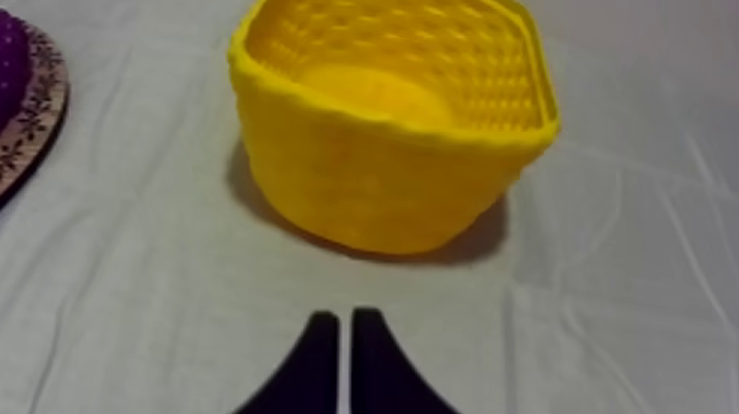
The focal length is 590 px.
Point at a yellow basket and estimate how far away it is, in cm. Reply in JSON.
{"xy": [349, 152], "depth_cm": 28.1}
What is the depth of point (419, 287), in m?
0.34
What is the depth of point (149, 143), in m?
0.37
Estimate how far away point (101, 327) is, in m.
0.27
